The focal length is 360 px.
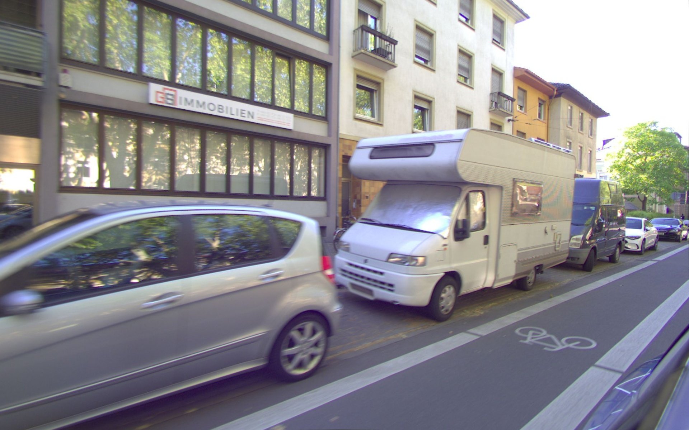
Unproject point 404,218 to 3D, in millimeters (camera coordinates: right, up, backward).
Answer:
(1047, -124, -5753)

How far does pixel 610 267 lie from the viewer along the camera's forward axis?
1053cm

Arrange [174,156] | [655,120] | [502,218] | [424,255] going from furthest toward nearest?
[655,120]
[174,156]
[502,218]
[424,255]

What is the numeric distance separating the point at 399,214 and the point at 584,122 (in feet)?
99.5

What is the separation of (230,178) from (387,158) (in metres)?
6.26

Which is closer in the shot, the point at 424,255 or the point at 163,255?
the point at 163,255

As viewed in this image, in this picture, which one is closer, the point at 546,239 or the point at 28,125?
the point at 546,239

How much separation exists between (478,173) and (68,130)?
909cm

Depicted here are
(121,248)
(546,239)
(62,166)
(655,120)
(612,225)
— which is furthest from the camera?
(655,120)

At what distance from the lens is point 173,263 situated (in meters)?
3.97

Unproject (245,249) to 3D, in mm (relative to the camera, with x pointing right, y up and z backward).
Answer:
(-1000, -401, -3793)

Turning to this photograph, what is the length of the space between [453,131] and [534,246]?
3273 mm

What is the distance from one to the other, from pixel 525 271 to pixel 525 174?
1.80 meters

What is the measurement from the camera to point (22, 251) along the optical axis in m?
2.12

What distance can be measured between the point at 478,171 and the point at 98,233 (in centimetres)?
470

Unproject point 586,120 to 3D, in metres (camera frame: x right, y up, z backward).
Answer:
(20.02, 7.06, -28.89)

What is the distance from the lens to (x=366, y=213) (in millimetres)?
6327

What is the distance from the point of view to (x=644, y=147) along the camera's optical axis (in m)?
47.2

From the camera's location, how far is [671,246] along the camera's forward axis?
56.4 feet

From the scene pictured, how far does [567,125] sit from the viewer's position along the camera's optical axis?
26.1 m

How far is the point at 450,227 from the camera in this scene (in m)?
5.07

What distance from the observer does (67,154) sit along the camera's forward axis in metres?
8.37

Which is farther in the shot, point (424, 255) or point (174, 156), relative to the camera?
point (174, 156)
